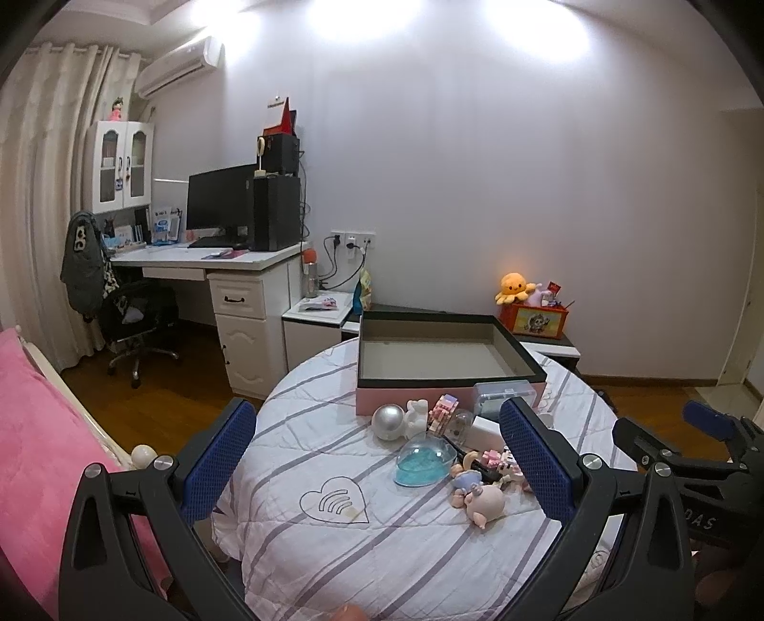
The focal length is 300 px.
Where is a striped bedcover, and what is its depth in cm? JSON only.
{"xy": [319, 527], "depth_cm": 22.0}
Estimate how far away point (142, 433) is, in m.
1.016
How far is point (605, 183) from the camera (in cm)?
115.0
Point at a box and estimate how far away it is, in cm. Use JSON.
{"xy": [428, 357], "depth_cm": 53.2}
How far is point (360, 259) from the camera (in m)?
1.585
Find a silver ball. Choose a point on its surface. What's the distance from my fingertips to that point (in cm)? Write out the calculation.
Where the fingertips would meet: at (374, 391), depth ≈ 13.1 cm
Silver ball: at (388, 417), depth ≈ 33.4 cm
Ahead = object depth - fingertip depth = 33.4 - 13.1 = 20.3 cm
Right of the fingertips ≈ 1.7 cm
Down from the fingertips ≈ 8.7 cm
Total distance = √(ahead² + right² + down²) = √(20.3² + 1.7² + 8.7²) = 22.2 cm
